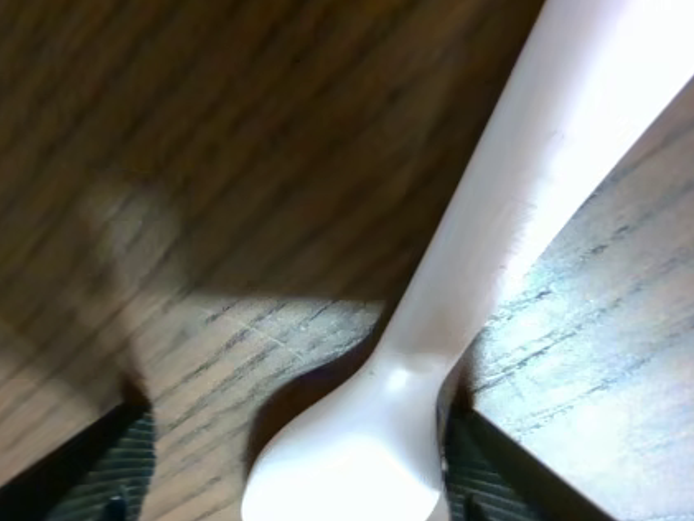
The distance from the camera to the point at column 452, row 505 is 0.09 meters.
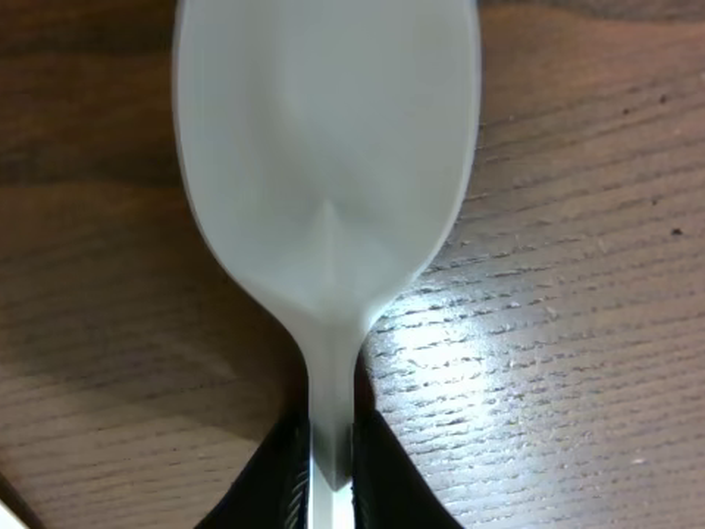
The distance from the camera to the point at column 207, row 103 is 0.07 meters.
